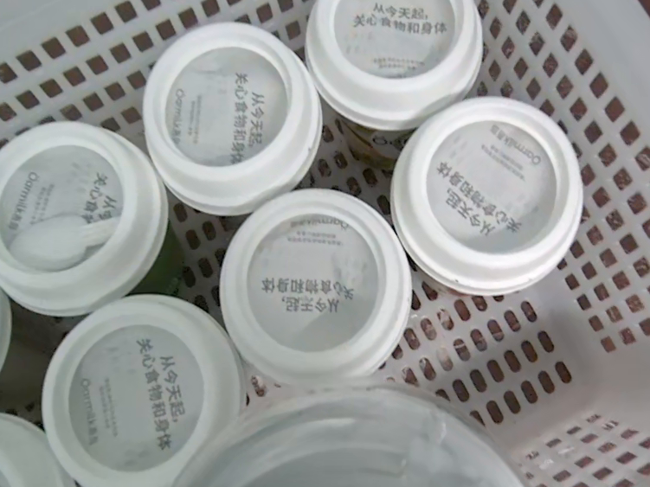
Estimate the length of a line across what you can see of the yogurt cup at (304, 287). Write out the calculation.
Physical size ≈ 6.9 cm
Edges: (221, 300), (410, 271)
Size in pixels = √((410 − 221)² + (300 − 271)²) = 191 px
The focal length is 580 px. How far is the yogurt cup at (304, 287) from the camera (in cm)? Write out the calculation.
Distance from the camera = focal length × physical size ÷ size in pixels = 580 × 6.9 ÷ 191 = 21.0 cm
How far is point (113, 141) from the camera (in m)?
0.223
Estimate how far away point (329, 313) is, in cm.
21.9
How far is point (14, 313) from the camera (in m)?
0.243
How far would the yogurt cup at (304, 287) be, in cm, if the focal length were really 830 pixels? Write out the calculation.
Distance from the camera = focal length × physical size ÷ size in pixels = 830 × 6.9 ÷ 191 = 30.0 cm
